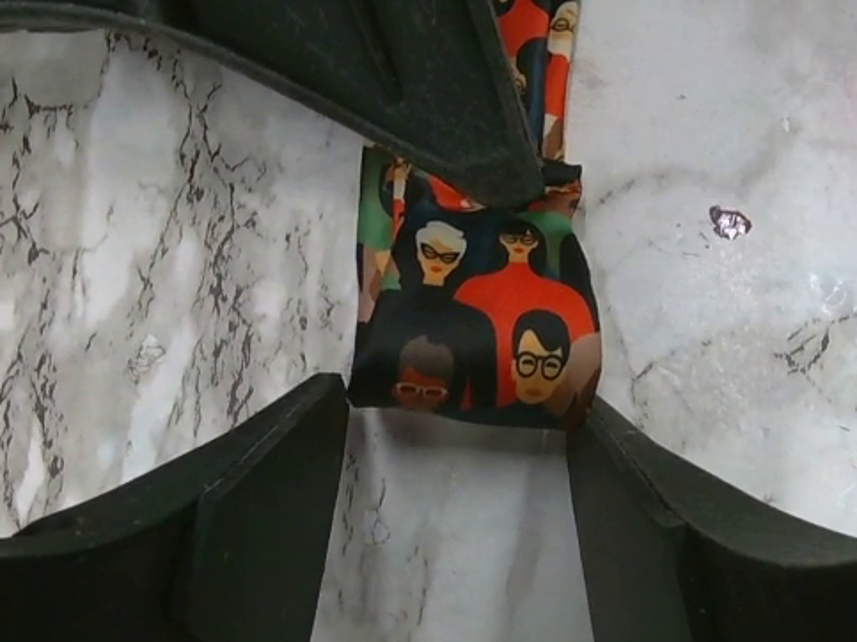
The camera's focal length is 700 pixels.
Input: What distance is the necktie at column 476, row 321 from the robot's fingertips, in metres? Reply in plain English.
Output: The Euclidean distance from the gripper fingertips to the necktie at column 476, row 321 is 0.032 m.
